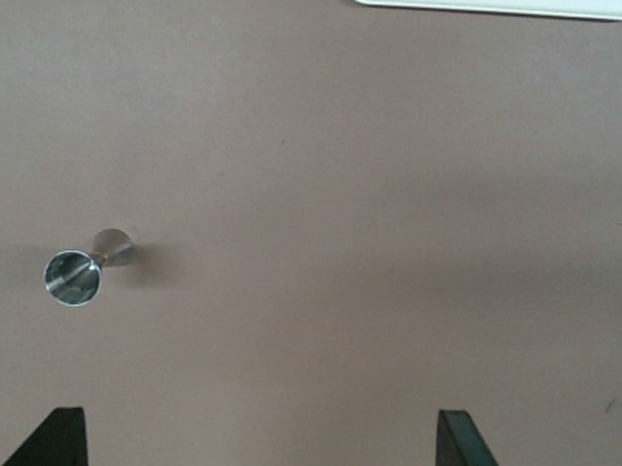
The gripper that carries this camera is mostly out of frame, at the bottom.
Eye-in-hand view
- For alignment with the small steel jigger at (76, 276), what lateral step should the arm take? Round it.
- 7 in to the left
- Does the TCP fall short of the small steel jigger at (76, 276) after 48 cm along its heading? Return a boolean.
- false
